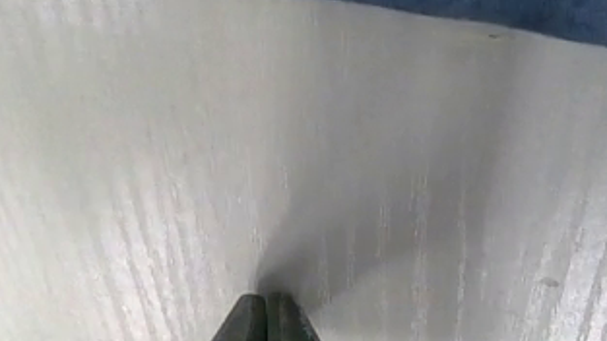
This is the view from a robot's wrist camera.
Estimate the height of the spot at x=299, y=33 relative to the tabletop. It's 0.000 m up.
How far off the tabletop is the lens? It's 0.095 m up.
